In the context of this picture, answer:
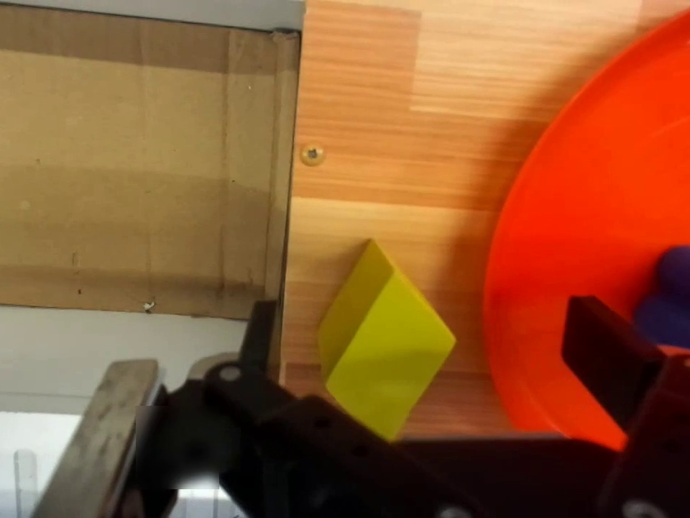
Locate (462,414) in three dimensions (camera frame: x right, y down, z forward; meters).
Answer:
(0.044, 0.058, 0.199)

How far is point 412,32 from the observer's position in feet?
0.541

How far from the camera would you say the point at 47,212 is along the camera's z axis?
0.867 feet

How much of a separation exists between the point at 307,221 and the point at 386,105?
0.150ft

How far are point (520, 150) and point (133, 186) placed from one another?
0.610 feet

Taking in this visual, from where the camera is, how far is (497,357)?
0.600 feet

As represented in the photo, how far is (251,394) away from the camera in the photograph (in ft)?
0.349

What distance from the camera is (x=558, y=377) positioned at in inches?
7.57

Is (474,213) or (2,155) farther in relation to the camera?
(2,155)

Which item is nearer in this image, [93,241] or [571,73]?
[571,73]

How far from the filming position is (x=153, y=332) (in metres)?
0.265

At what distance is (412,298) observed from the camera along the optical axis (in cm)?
15.0

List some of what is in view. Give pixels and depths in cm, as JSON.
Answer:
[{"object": "yellow block", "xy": [389, 344], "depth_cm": 15.4}]

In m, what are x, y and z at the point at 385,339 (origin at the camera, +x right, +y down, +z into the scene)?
(0.012, 0.023, 0.154)

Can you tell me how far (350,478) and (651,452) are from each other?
0.049 meters

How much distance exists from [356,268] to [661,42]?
0.118 meters

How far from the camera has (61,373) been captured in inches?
8.39
